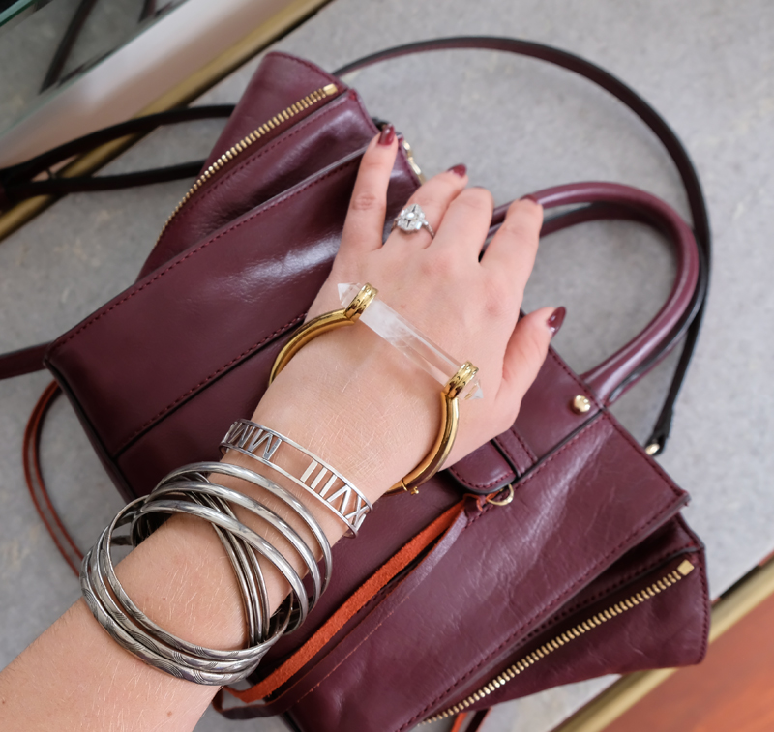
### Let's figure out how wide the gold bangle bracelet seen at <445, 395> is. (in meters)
0.073 meters, roughly.

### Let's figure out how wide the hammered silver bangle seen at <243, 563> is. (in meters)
0.074 meters, roughly.

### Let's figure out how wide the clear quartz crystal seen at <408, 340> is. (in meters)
0.011 meters, roughly.

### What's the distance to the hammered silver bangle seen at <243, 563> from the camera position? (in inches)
Estimated at 11.0 inches.

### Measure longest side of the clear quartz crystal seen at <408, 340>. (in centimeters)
It measures roughly 6.9 centimeters.

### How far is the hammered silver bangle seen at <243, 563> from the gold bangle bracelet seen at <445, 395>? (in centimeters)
~9.8 centimeters

